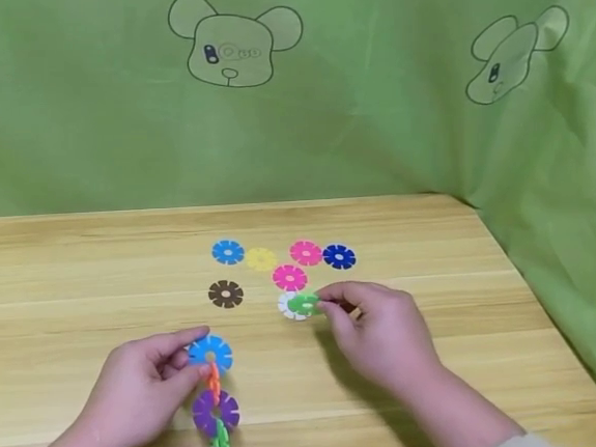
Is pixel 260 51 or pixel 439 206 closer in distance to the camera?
pixel 260 51

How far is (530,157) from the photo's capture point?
0.663 m

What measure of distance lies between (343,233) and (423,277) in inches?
4.52

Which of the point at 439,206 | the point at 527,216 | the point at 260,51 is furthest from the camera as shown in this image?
the point at 439,206

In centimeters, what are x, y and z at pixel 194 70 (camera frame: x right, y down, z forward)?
(-10.4, -17.3, 49.3)

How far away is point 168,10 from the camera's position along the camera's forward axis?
1.410 ft

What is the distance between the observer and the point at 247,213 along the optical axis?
705 millimetres

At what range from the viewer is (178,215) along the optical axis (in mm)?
671

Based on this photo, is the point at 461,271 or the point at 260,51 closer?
the point at 260,51

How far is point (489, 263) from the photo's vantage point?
2.400 feet

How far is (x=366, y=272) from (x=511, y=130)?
0.258 metres

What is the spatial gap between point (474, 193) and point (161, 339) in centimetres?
52.2

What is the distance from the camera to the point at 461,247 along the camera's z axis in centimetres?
74.3

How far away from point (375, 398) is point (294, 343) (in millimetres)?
100

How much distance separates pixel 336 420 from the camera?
0.536 metres

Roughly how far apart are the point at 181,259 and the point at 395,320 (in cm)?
28.5

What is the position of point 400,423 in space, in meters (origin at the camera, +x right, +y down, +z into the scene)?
(0.098, 0.222, 0.548)

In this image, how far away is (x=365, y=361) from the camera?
47.2 centimetres

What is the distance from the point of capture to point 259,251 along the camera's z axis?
2.188 ft

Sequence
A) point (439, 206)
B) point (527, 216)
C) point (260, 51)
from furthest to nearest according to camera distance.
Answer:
point (439, 206) → point (527, 216) → point (260, 51)

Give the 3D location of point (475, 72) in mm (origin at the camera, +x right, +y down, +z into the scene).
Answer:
(180, -177, 576)

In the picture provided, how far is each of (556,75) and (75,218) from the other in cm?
58.6
